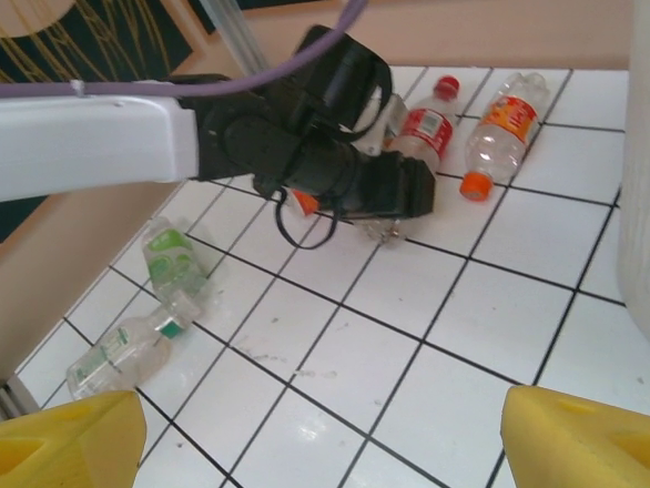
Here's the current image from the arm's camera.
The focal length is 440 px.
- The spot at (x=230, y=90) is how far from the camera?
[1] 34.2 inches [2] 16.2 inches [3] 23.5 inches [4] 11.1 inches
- [4]
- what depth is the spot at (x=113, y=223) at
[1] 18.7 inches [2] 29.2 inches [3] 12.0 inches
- [2]
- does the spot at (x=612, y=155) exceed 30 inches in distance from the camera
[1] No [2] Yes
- [1]
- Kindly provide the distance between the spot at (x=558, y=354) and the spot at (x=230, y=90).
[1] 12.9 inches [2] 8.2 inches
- [1]
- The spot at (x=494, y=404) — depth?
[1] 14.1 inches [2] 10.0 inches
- [1]
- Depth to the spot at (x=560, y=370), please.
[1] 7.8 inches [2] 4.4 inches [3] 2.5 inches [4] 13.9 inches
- [4]
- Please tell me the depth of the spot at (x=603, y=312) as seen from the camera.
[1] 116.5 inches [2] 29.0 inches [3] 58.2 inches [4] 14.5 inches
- [4]
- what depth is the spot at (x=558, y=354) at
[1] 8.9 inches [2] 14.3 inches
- [2]
